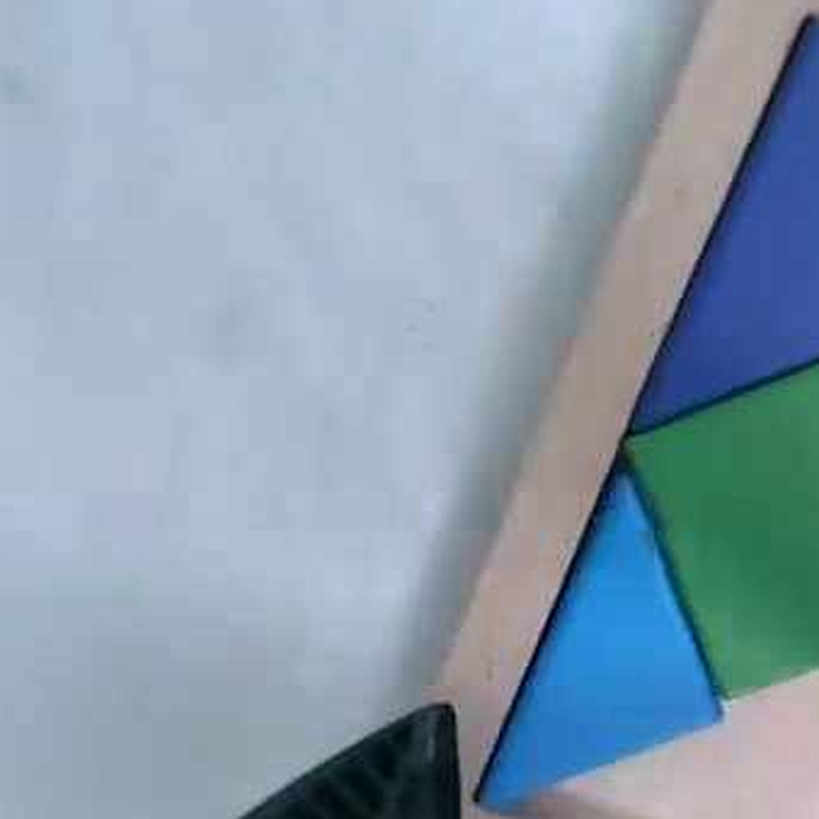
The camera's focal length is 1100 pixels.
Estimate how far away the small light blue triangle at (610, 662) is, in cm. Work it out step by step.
Real size ≈ 2.7 cm
Endpoints: (545, 635), (721, 709)
Size in pixels = √((721 - 545)² + (709 - 635)²) = 191 px
Depth = focal length · real size / size in pixels = 1100 · 2.7 / 191 = 15.5 cm
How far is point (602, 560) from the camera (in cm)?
15.1
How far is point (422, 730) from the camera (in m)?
0.123
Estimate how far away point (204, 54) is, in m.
0.148
